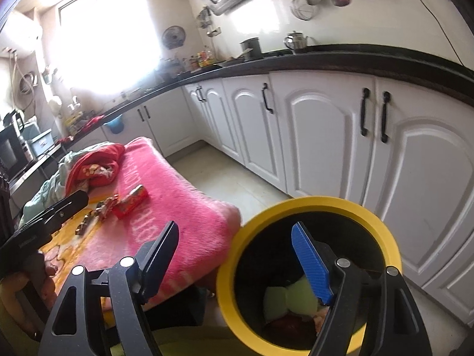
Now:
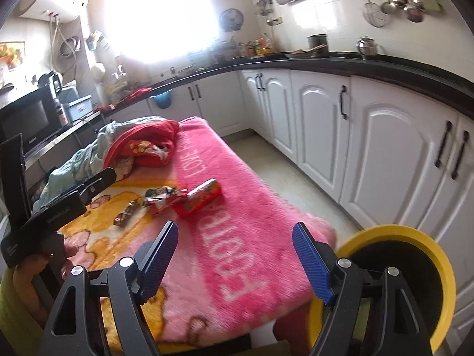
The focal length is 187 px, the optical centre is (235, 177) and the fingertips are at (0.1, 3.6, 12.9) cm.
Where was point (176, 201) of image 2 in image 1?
[112, 205]
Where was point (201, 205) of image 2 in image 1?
[132, 206]
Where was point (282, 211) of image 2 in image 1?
[189, 200]
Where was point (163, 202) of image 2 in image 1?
[104, 209]
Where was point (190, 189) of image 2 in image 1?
[125, 196]
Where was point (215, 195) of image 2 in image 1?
[143, 197]
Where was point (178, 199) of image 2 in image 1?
[113, 204]
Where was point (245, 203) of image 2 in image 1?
[163, 199]
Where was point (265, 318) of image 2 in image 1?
[171, 282]
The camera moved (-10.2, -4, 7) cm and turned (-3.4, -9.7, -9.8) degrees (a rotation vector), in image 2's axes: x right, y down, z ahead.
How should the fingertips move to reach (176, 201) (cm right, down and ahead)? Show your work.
Same point in image 1: (112, 205)
Lens distortion: large, but it has little effect on this depth
Without the rotation = (112, 205) rotated by (3.4, 9.7, 9.8) degrees = (152, 175)
Parallax in y = 175 − 201 = -26 px
Pixels from centre = 175 − 177 = -2 px
Depth = (focal length × move down − pixels from centre × move ahead) ÷ parallax = (187 × (-4) − (-2) × 7) ÷ (-26) = (-748 − (-14)) ÷ (-26) = -734 ÷ (-26) = 28.2 cm
Right of the camera ≈ -9.3 cm
Down from the camera ≈ 3.7 cm
From the fingertips = (right, down, depth) − fingertips = (-9.3, 3.7, 28.2) − (0.1, 3.6, 12.9) = (-9.4, 0.1, 15.3) cm
Is that point where the fingertips would close? no
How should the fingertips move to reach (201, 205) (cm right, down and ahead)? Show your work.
Same point in image 1: (132, 206)
Lens distortion: too large to triangulate
Depth ≈ 31.1 cm
Right of the camera ≈ -5.8 cm
Down from the camera ≈ 4.8 cm
From the fingertips = (right, down, depth) − fingertips = (-5.8, 4.8, 31.1) − (0.1, 3.6, 12.9) = (-5.9, 1.2, 18.2) cm
Is that point where the fingertips would close? no
